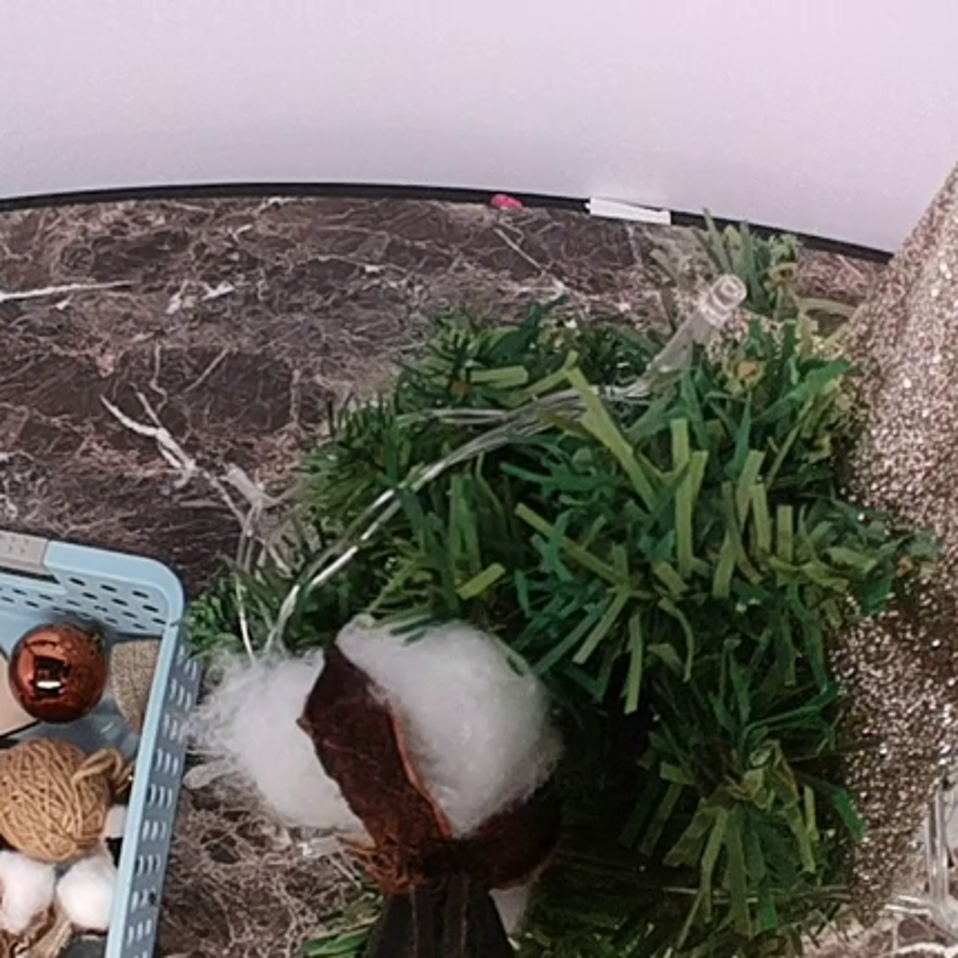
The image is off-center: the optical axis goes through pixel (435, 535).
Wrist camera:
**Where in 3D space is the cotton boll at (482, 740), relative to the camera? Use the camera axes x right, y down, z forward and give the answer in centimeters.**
[0.6, 2.5, 9.1]

